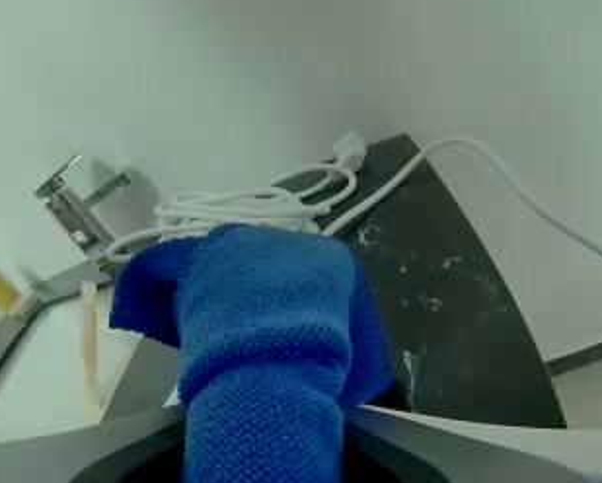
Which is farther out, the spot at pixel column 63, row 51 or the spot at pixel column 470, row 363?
The spot at pixel column 63, row 51
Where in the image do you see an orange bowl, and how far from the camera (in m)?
There isn't an orange bowl in this view.
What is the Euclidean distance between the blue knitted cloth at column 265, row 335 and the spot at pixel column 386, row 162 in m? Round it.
0.33 metres
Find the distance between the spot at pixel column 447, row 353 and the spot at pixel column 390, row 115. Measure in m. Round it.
0.34 metres
